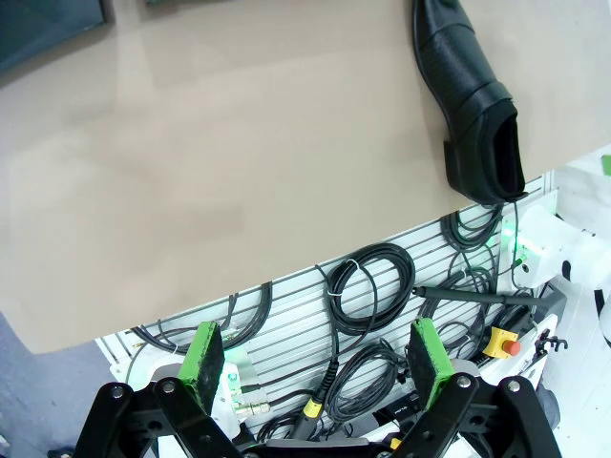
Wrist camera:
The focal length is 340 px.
Please tell me the depth of point 445,292 as seen from the camera. Answer: 26.2 inches.
Estimate depth: point 284,377. Answer: 24.8 inches.
Which one is closer up, point 431,350 or point 349,159? Answer: Point 431,350.
What's the depth to point 516,37? Answer: 14.9 inches.
Find the depth of point 430,151. Answer: 15.5 inches.
Estimate the distance between the camera and point 468,352. Answer: 32.6 inches.
distance point 445,292 and point 516,37 Answer: 19.6 inches.
